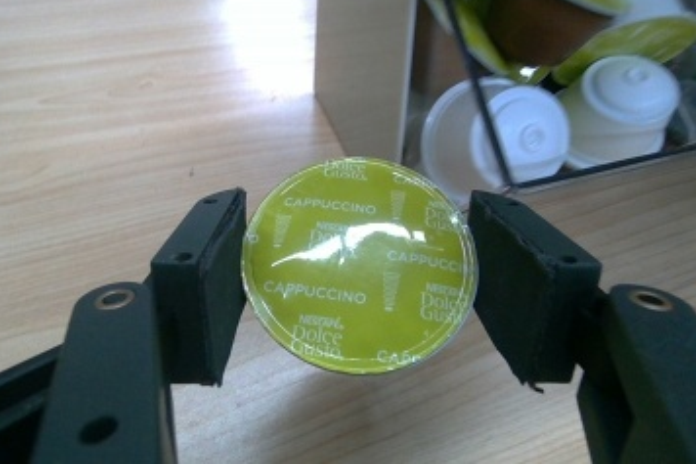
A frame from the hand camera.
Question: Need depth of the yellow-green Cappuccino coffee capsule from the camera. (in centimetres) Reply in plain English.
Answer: The yellow-green Cappuccino coffee capsule is at a depth of 8.8 cm.

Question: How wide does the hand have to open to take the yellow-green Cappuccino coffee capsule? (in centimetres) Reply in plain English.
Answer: The breadth of the yellow-green Cappuccino coffee capsule is about 4.9 cm.

